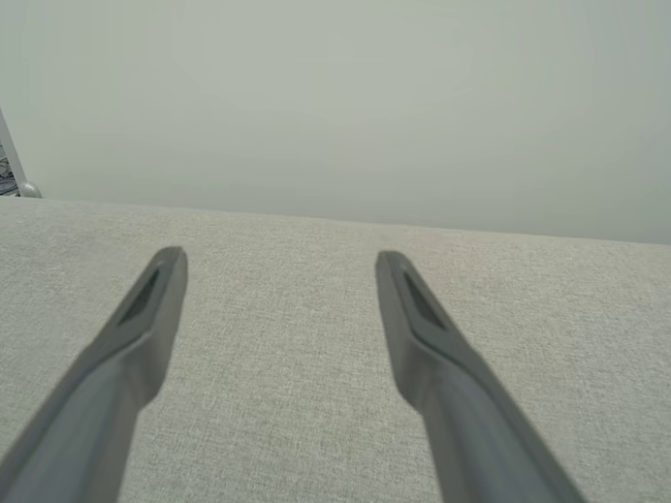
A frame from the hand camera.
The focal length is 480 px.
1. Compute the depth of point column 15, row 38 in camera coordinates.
Around 25 in
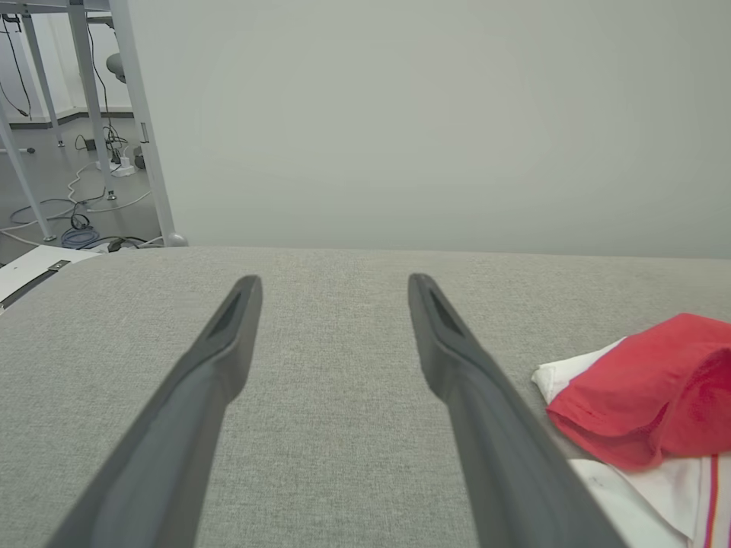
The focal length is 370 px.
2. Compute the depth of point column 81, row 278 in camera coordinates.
Around 15 in
